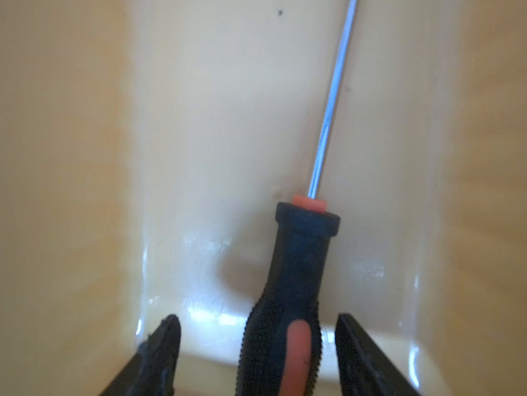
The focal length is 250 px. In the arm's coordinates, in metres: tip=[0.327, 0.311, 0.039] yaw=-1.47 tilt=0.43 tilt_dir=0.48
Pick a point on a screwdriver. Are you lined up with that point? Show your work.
Screwdriver: pixel (281, 348)
Spot straight below the gripper: (256, 325)
Gap right in the image ≈ 0.010 m
Gap up in the image ≈ -0.004 m
Image right, in the arm's axes = (cos(yaw), sin(yaw)) = (cos(-1.47), sin(-1.47)) = (0.101, -0.995)
Image up, in the arm's axes = (-sin(yaw), cos(yaw)) = (0.995, 0.101)
Move = gap right * image right + gap up * image up = 0.010 * (0.101, -0.995) + (-0.004) * (0.995, 0.101) = (-0.003, -0.010) m
Target = tip + move = (0.327, 0.311) + (-0.003, -0.010) = (0.324, 0.301) m
Distance to move = sqrt((-0.003)^2 + (-0.010)^2) = 0.010 m
Lined up (within 0.02 m)? 0.010 < 0.02, so yes
